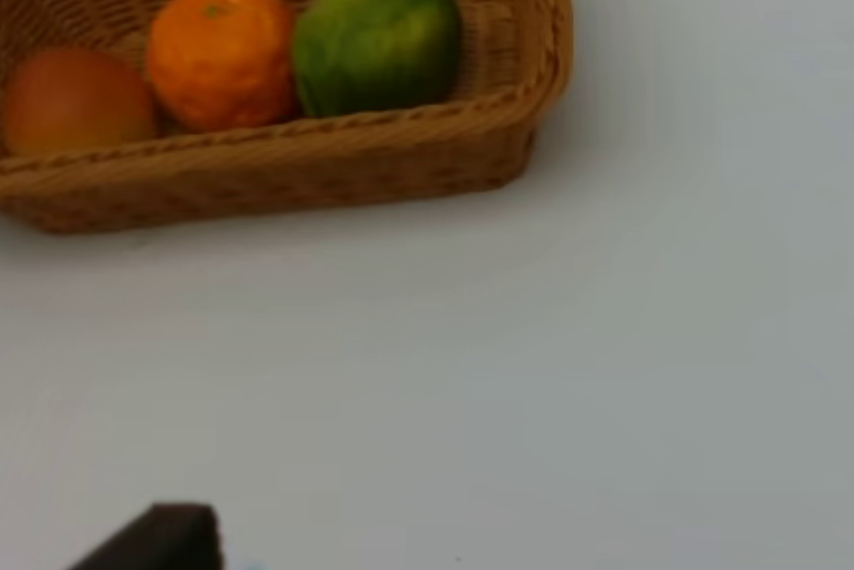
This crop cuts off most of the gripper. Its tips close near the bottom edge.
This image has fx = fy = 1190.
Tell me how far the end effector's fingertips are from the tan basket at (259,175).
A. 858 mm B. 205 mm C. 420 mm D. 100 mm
C.
